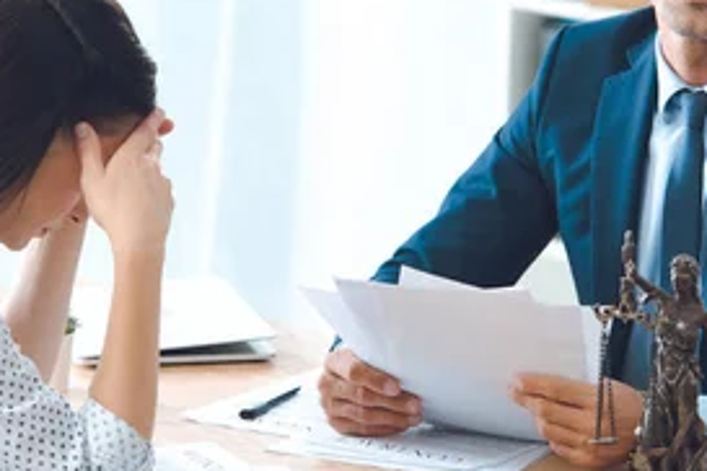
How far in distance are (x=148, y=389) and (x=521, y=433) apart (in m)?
0.49

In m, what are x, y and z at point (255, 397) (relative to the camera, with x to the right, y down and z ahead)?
(-0.09, 0.16, 4.07)

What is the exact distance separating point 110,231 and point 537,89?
968 mm

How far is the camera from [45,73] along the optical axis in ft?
11.4

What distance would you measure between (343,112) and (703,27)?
3.53m

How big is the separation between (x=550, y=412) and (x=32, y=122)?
53cm

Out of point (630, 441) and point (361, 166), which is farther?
point (361, 166)

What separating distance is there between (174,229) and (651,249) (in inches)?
122

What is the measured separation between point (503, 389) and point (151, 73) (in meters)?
0.42

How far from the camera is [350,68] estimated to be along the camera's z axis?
24.7ft

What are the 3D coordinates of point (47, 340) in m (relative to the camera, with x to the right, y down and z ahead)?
(-0.28, 0.10, 3.89)

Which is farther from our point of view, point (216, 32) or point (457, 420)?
point (216, 32)

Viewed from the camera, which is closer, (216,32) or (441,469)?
(441,469)

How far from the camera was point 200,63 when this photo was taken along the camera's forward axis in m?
7.19

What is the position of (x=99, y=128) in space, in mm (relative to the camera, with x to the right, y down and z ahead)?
(-215, -91, 3569)

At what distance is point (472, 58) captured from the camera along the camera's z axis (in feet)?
24.1

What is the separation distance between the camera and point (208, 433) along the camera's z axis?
3887 mm

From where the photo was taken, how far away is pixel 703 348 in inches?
159

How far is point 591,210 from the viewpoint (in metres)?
4.22

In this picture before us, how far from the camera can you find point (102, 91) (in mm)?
3550

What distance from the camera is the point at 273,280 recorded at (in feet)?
24.5
